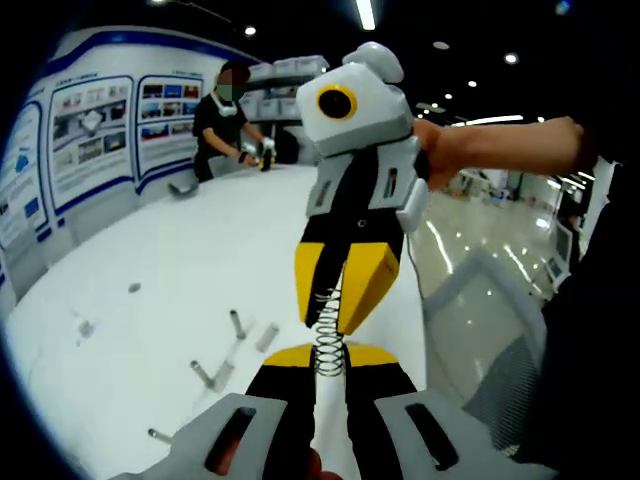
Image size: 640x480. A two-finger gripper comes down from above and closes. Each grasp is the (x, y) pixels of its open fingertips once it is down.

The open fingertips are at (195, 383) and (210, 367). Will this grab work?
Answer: Yes

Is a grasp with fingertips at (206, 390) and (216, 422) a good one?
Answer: No

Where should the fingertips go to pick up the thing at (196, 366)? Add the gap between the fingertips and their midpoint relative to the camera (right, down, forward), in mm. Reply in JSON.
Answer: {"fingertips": [[200, 361], [206, 390]], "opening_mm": 45, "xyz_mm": [-151, 164, 198]}

